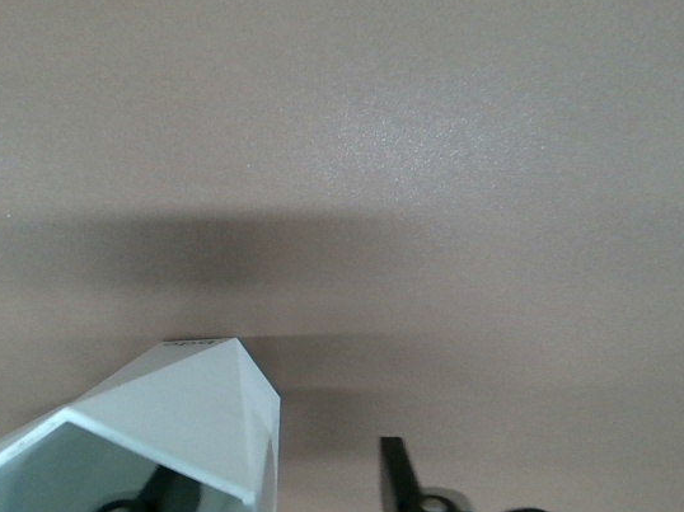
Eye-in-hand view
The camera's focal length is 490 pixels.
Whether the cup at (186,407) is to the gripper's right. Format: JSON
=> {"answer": false}
